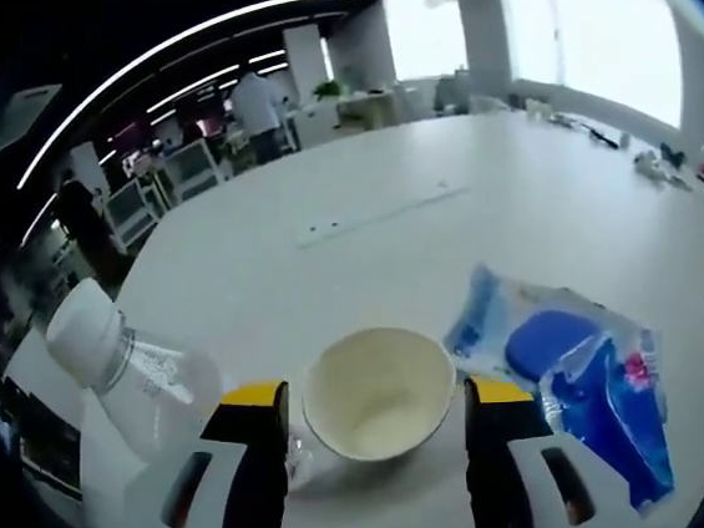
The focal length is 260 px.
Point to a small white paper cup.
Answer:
(379, 391)

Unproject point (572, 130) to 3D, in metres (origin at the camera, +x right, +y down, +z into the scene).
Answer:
(0.889, -0.565, 0.693)

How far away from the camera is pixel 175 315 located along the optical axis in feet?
1.041

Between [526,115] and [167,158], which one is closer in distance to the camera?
[526,115]

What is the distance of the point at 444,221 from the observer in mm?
344

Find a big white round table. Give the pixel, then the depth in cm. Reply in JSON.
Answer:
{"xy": [441, 232], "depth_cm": 32.5}

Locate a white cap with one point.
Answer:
(82, 325)

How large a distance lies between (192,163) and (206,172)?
0.515 ft

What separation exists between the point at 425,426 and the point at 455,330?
0.104m

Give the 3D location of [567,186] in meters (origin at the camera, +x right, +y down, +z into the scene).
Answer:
(0.401, -0.152, 0.359)

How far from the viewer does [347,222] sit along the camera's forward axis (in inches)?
15.45

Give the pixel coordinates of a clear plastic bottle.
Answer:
(142, 375)

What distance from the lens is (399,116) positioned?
2677 millimetres

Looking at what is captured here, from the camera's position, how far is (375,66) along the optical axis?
374.8cm

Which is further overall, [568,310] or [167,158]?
[167,158]

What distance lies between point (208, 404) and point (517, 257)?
362 mm

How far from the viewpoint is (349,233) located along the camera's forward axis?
14.48 inches

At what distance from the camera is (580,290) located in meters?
0.199

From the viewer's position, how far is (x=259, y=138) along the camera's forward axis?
7.384 feet

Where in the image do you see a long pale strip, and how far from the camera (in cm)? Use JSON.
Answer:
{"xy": [379, 209], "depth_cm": 40.2}

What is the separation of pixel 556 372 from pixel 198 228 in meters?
0.666

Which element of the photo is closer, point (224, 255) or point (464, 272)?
point (464, 272)
